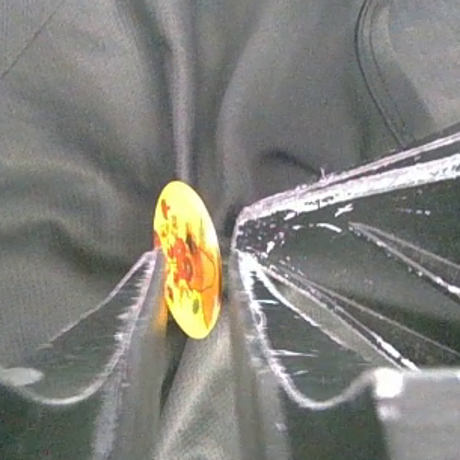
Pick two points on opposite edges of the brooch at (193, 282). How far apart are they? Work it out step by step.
Real size: about 4.3 cm
Opposite edges: (175, 182), (203, 338)
Apparent size = sqrt((203 - 175)^2 + (338 - 182)^2) = 158 px
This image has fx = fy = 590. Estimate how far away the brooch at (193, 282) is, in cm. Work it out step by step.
Distance from the camera = focal length * real size / apparent size = 590 * 4.3 / 158 = 16.1 cm
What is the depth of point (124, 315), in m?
0.103
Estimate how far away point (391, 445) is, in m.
0.032
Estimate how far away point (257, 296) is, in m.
0.115
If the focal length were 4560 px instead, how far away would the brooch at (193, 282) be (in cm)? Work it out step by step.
Distance from the camera = focal length * real size / apparent size = 4560 * 4.3 / 158 = 124.1 cm
